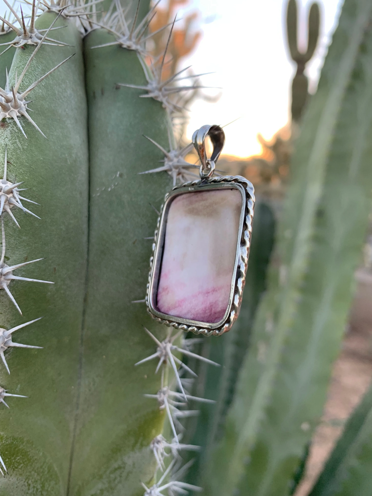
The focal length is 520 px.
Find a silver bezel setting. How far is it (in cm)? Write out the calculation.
Pixel: (238, 263)
Endpoints: (187, 330), (224, 175)
Apparent size = sqrt((224 - 187)**2 + (330 - 175)**2) = 159 px
Real size ~ 3.8 cm
Distance from the camera = focal length * real size / apparent size = 520 * 3.8 / 159 = 12.4 cm
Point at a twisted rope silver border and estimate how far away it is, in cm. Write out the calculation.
Pixel: (239, 266)
Endpoints: (196, 333), (236, 175)
Apparent size = sqrt((236 - 196)**2 + (333 - 175)**2) = 163 px
Real size ~ 3.8 cm
Distance from the camera = focal length * real size / apparent size = 520 * 3.8 / 163 = 12.1 cm
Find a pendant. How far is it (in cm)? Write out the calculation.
Pixel: (202, 247)
Endpoints: (189, 330), (220, 128)
Apparent size = sqrt((220 - 189)**2 + (330 - 128)**2) = 204 px
Real size ~ 5.1 cm
Distance from the camera = focal length * real size / apparent size = 520 * 5.1 / 204 = 13.0 cm
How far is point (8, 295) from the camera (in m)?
0.121
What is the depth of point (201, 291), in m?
0.129
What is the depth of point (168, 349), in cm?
14.2
